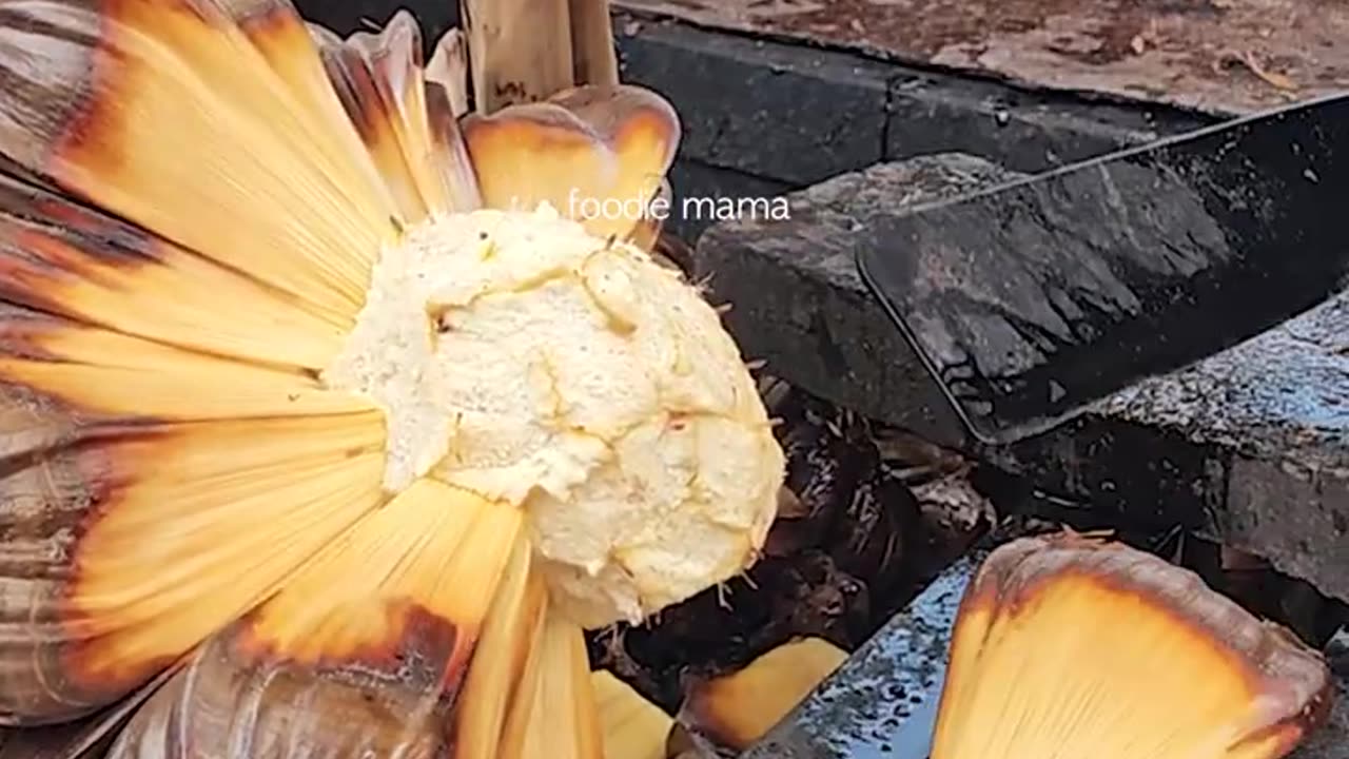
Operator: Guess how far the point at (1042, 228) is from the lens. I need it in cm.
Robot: Approx. 81.7 cm.
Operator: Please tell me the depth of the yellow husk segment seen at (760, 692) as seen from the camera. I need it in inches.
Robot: Approx. 35.0 in.
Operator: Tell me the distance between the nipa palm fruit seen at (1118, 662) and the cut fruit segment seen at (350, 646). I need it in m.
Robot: Approx. 0.190 m.
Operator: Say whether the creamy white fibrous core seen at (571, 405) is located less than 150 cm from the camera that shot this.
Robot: Yes.
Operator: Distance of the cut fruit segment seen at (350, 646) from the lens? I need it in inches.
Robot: Approx. 27.1 in.
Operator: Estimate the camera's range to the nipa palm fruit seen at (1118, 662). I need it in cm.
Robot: Approx. 71.1 cm.
